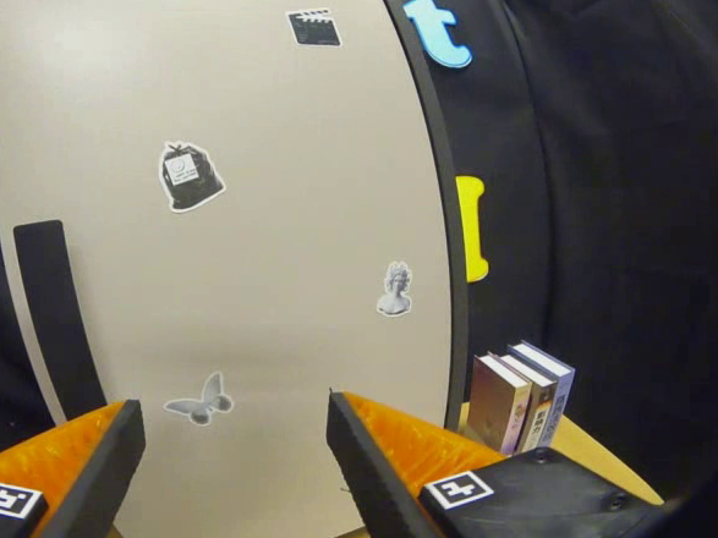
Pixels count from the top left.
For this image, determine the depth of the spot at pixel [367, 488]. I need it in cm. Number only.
10.6
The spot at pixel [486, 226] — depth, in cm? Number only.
86.3
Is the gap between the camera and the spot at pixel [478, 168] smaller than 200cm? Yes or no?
yes
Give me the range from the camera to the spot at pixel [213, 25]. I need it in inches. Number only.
9.1
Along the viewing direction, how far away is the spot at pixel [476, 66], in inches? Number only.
32.5
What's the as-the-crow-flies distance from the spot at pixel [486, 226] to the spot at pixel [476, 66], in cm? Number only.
43.8
